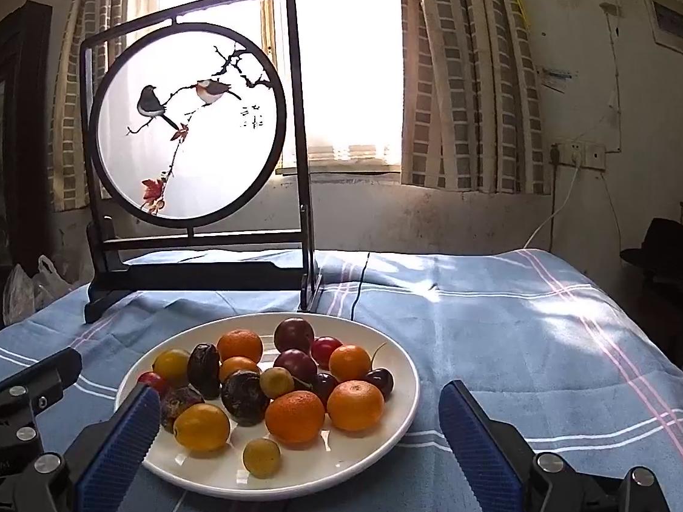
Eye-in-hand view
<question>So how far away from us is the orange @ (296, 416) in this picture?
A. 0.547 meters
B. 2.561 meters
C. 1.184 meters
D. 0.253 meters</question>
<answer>D. 0.253 meters</answer>
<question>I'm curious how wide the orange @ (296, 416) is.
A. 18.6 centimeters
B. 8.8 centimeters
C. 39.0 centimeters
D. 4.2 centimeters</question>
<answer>D. 4.2 centimeters</answer>
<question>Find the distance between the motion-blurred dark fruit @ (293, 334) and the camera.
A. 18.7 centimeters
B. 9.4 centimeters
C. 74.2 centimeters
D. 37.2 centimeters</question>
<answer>D. 37.2 centimeters</answer>
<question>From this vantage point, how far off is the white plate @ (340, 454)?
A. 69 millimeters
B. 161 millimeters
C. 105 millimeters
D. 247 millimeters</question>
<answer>D. 247 millimeters</answer>
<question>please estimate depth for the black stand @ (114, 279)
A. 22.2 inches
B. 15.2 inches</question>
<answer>A. 22.2 inches</answer>
